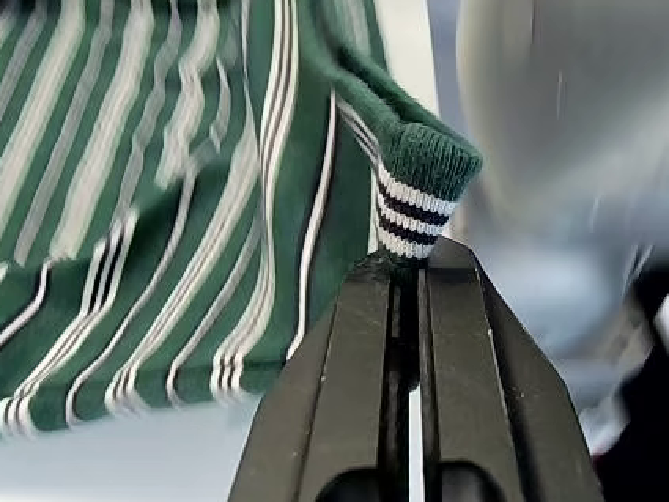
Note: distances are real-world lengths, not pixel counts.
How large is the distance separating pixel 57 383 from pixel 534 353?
158 mm

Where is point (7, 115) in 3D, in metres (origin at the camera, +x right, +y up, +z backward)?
(-0.159, 0.067, -0.249)

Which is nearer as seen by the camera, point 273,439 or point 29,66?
point 273,439

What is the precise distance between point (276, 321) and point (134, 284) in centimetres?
6.6

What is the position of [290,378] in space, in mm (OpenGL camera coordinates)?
(-6, -17, -64)

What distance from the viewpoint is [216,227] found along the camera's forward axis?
19.6cm

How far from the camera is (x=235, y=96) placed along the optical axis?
238mm

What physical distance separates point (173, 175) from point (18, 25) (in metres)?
0.147

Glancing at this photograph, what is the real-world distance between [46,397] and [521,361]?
158 millimetres

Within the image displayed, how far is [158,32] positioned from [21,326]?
17.2 centimetres

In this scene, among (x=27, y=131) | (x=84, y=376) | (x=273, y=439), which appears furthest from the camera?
(x=27, y=131)

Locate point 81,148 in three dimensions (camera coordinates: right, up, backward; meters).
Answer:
(-0.119, 0.049, -0.239)

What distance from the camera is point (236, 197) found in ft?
0.663

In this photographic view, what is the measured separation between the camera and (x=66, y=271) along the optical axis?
19.8 cm

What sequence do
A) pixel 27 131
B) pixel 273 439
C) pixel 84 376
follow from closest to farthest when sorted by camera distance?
pixel 273 439
pixel 84 376
pixel 27 131

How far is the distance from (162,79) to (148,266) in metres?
0.108

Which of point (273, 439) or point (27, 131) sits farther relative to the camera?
point (27, 131)

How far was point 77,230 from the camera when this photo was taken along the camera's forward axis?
216 millimetres

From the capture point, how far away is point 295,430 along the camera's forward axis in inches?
2.31

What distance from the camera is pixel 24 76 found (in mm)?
259

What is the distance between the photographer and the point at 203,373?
0.530 ft

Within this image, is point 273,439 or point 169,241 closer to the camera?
point 273,439

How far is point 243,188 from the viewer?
20.4cm
